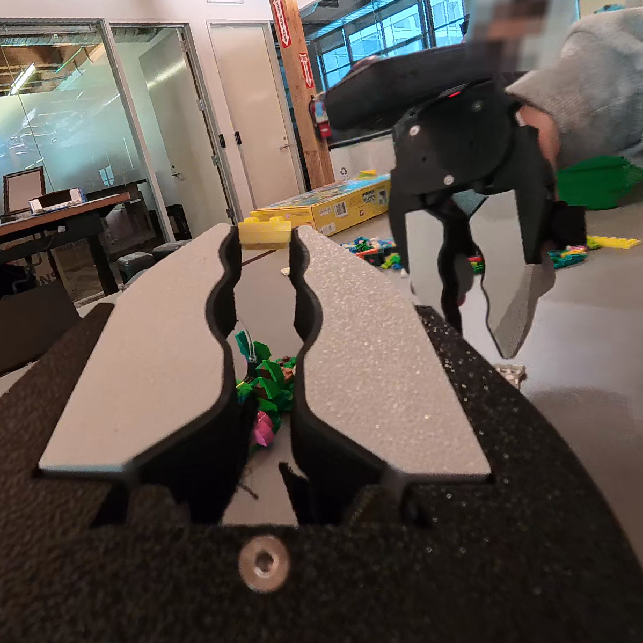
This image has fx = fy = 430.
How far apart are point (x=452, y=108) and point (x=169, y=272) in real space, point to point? It's about 0.225 m.
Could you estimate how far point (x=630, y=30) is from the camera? That's 0.260 m.
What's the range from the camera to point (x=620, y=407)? It's 0.249 m away.
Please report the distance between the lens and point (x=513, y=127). It's 0.239 m away.
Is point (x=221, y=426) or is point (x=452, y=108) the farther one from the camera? My answer is point (x=452, y=108).
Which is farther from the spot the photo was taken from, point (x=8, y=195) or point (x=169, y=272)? Point (x=8, y=195), it's more distant.
